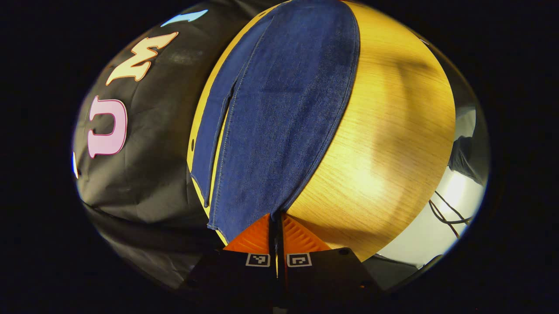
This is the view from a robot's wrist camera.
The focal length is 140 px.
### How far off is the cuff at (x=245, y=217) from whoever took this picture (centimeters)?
17.6

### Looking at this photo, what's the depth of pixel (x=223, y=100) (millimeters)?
253

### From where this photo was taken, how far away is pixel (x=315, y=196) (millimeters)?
109

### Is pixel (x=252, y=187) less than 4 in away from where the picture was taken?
no

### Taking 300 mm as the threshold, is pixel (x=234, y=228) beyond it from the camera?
no

